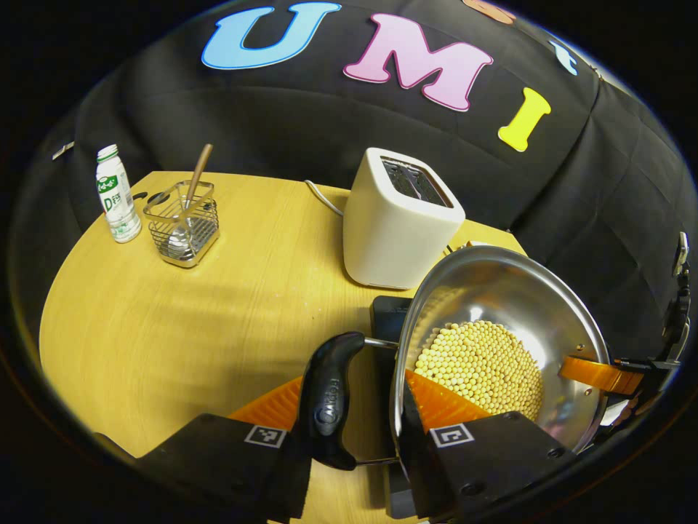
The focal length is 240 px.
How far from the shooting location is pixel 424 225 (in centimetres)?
25.6

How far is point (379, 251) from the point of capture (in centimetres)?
29.2

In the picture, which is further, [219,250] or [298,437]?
[219,250]

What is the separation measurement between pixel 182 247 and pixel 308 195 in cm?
31.9

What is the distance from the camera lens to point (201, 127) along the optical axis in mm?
437

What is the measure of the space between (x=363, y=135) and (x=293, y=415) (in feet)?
2.17

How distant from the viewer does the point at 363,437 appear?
0.18 metres

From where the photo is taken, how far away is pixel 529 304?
21.1 cm

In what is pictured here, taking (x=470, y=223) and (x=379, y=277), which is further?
(x=470, y=223)

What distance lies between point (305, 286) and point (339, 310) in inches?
2.49

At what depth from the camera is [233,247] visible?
0.35m

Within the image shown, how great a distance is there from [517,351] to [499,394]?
7.0 cm

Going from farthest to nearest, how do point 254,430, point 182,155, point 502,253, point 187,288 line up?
point 182,155 → point 187,288 → point 502,253 → point 254,430

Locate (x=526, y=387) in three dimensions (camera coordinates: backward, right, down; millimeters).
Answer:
(-161, 187, 153)

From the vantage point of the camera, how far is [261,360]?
23.6 centimetres

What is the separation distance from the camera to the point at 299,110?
0.47 metres

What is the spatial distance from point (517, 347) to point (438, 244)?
177 mm

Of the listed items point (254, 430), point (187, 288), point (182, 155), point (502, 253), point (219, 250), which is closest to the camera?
point (254, 430)

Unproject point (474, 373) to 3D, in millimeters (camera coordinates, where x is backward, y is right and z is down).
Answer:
(-170, 113, 116)

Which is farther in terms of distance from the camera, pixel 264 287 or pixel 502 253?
pixel 264 287

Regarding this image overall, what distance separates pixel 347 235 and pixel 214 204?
0.22 meters

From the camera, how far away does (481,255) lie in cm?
18.7

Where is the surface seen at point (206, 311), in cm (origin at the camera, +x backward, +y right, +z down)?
(-25.8, -18.6, 7.0)
